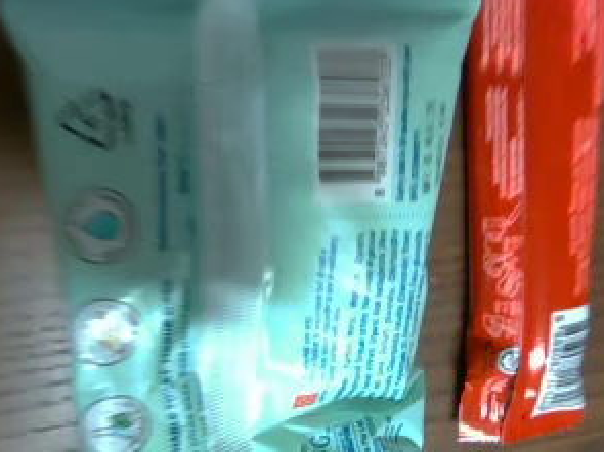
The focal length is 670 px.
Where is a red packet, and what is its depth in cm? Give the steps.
Position in the image: (541, 41)
Endpoints: (469, 175), (594, 178)
Size in the image = sqrt((594 - 469)**2 + (178 - 175)**2) = 125 px
Real size ~ 2.7 cm
Depth = focal length * real size / size in the image = 670 * 2.7 / 125 = 14.5 cm
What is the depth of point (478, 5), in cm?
12.9
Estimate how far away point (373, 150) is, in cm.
12.1
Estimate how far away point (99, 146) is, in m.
0.110
